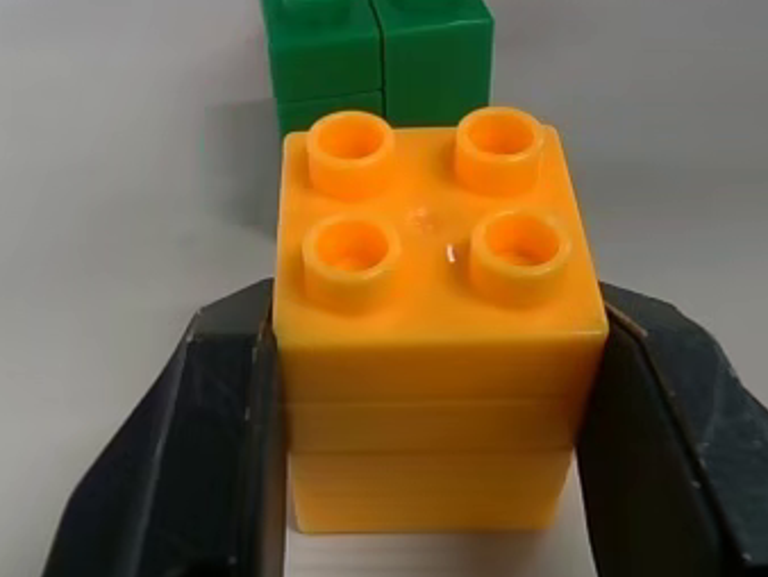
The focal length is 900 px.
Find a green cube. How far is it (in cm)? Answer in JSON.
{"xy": [432, 17], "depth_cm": 13.7}
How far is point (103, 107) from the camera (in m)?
0.169
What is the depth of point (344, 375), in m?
0.085
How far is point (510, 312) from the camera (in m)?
0.082
